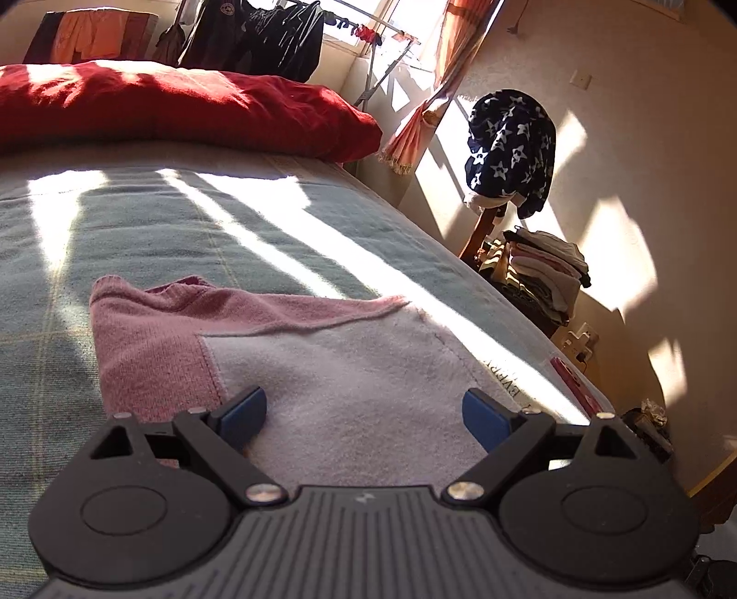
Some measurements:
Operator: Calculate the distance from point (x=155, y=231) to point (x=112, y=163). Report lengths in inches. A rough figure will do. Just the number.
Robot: 10
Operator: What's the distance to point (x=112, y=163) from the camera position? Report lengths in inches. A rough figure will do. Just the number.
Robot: 15
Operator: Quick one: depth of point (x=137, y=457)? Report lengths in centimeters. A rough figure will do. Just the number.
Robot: 7
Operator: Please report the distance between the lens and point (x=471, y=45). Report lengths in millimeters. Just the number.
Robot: 1401
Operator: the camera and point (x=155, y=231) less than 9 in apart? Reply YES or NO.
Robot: NO
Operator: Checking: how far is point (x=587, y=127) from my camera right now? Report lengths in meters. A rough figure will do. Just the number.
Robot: 1.12
